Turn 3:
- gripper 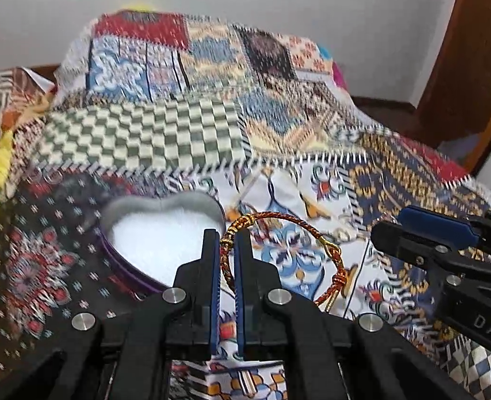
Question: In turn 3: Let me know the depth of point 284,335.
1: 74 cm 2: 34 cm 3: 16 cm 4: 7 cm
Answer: 4: 7 cm

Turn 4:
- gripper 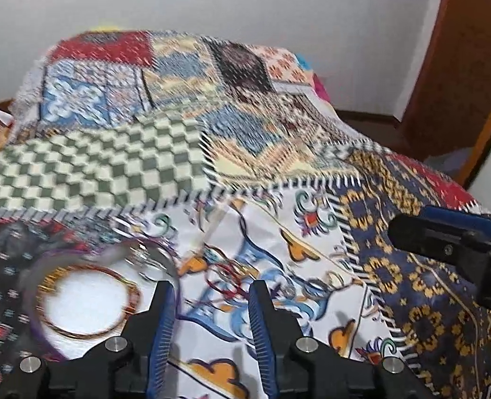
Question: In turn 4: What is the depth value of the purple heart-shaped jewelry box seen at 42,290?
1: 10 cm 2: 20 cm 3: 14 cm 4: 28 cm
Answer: 3: 14 cm

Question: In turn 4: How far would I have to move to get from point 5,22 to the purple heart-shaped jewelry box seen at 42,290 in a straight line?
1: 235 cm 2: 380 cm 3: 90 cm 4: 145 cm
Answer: 4: 145 cm

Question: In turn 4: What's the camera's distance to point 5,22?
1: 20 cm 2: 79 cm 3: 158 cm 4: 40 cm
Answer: 2: 79 cm

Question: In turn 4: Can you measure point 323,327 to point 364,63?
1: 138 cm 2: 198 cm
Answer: 2: 198 cm

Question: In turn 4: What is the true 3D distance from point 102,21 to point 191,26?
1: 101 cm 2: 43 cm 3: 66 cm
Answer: 2: 43 cm

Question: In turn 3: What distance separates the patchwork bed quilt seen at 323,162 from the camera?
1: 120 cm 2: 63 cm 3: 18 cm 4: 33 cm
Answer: 4: 33 cm

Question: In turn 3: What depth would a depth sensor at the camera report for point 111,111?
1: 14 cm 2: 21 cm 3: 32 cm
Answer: 3: 32 cm

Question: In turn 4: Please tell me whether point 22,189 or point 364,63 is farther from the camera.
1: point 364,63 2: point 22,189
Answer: 1: point 364,63

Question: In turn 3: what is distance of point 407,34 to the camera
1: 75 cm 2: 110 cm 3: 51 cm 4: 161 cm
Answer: 4: 161 cm

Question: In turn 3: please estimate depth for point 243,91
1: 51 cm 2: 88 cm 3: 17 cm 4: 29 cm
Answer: 1: 51 cm

